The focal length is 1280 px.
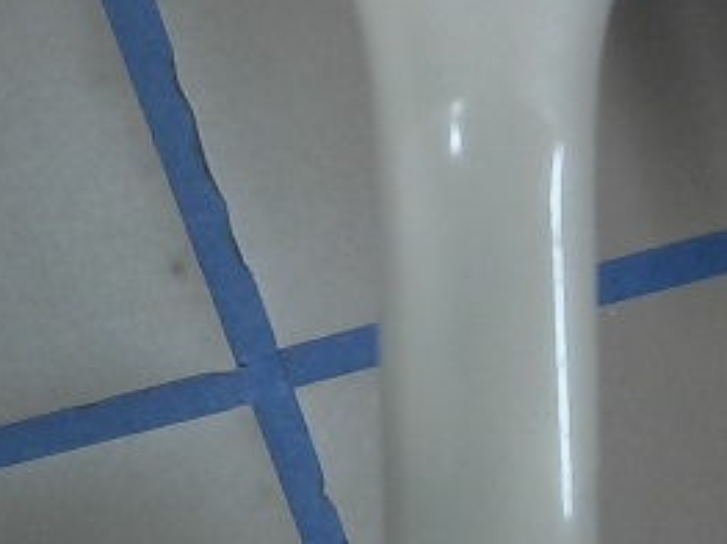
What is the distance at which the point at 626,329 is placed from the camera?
0.274 metres

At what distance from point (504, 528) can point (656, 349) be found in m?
0.158

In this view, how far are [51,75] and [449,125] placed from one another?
15.1 cm

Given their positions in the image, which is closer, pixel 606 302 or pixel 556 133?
pixel 556 133

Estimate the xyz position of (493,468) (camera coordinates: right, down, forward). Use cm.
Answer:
(1.3, 1.9, 12.5)

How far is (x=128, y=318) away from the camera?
27.4 centimetres

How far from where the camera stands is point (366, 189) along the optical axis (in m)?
0.261

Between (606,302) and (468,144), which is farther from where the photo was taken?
(606,302)

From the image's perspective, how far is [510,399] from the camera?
0.124m

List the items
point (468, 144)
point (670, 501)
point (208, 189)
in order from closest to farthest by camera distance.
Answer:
point (468, 144) → point (208, 189) → point (670, 501)

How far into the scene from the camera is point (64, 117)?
257 millimetres

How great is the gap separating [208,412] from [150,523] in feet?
0.105

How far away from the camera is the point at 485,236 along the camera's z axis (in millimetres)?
123

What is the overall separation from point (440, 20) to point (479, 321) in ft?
0.095

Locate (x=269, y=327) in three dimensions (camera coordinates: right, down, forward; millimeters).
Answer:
(-20, 12, 275)

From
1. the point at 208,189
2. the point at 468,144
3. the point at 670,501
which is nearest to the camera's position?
the point at 468,144

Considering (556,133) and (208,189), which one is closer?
(556,133)

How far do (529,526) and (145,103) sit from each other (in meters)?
0.154

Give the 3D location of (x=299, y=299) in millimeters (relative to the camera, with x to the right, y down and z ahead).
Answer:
(-13, 6, 272)

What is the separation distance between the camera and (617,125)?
256mm

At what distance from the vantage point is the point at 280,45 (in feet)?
0.820

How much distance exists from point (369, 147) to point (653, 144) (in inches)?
2.26

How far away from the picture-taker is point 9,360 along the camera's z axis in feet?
0.914
